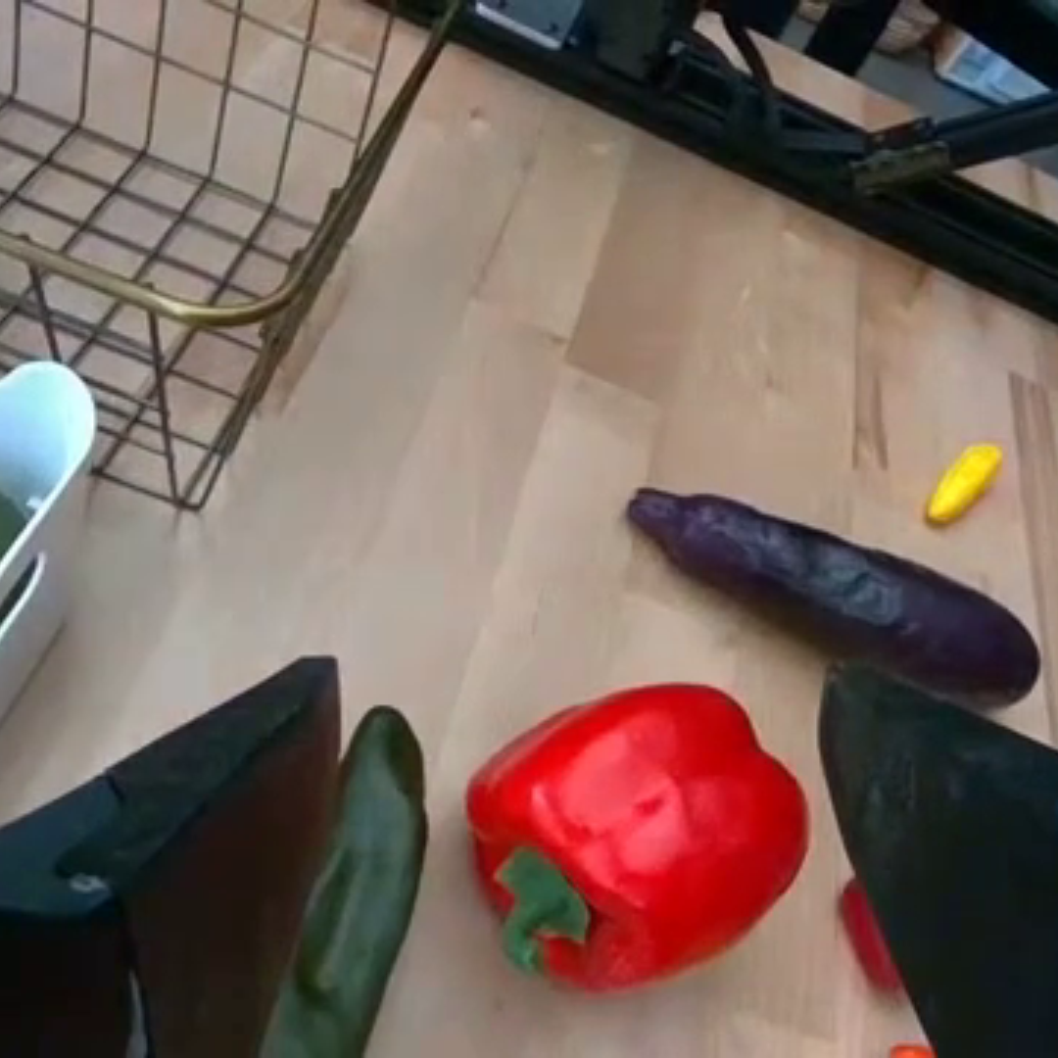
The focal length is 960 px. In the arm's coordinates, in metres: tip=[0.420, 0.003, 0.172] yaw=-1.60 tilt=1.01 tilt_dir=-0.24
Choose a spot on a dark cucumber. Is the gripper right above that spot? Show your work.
Dark cucumber: at (357, 865)
Spot straight below the gripper: (355, 970)
Offset right in the picture ≈ -0.001 m
Offset up in the picture ≈ 0.025 m
Picture right, in the arm's axes = (cos(yaw), sin(yaw)) = (cos(-1.60), sin(-1.60)) = (-0.029, -1.000)
Picture up, in the arm's axes = (-sin(yaw), cos(yaw)) = (1.000, -0.029)
Move = offset right × picture right + offset up × picture up = -0.001 × (-0.029, -1.000) + 0.025 × (1.000, -0.029) = (0.025, 0.000) m
Goal = tip + move = (0.420, 0.003) + (0.025, 0.000) = (0.445, 0.003) m
Distance to move = √(0.025² + 0.000²) = 0.025 m
Lined up (within 0.02 m)? 0.025 ≥ 0.02, so no
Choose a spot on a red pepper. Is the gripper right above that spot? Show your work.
Red pepper: at (645, 824)
Spot straight below the gripper: (355, 970)
Offset right in the picture ≈ 0.064 m
Offset up in the picture ≈ 0.031 m
Picture right, in the arm's axes = (cos(yaw), sin(yaw)) = (cos(-1.60), sin(-1.60)) = (-0.029, -1.000)
Picture up, in the arm's axes = (-sin(yaw), cos(yaw)) = (1.000, -0.029)
Move = offset right × picture right + offset up × picture up = 0.064 × (-0.029, -1.000) + 0.031 × (1.000, -0.029) = (0.029, -0.065) m
Goal = tip + move = (0.420, 0.003) + (0.029, -0.065) = (0.449, -0.062) m
Distance to move = √(0.029² + (-0.065)²) = 0.071 m
Lined up (within 0.02 m)? 0.071 ≥ 0.02, so no
